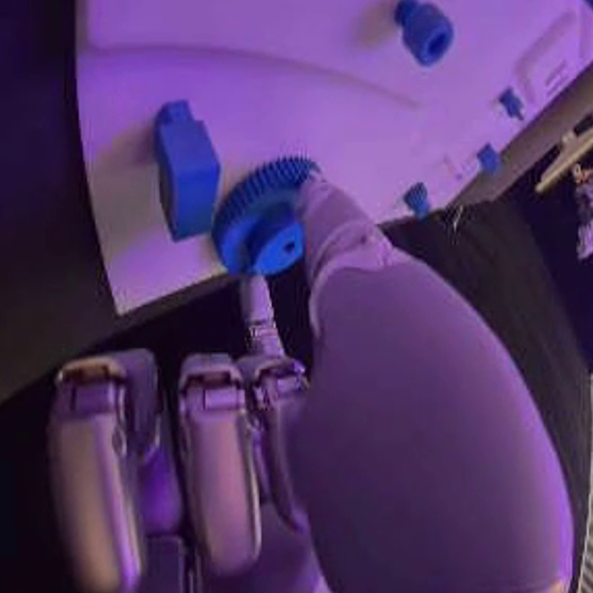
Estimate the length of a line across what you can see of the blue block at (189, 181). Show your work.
True span ~ 3.1 cm
Edges: (179, 102), (196, 234)
Apparent span = sqrt((196 - 179)**2 + (234 - 102)**2) = 133 px
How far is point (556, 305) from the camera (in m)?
1.75
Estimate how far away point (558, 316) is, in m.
1.72
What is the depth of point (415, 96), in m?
0.12
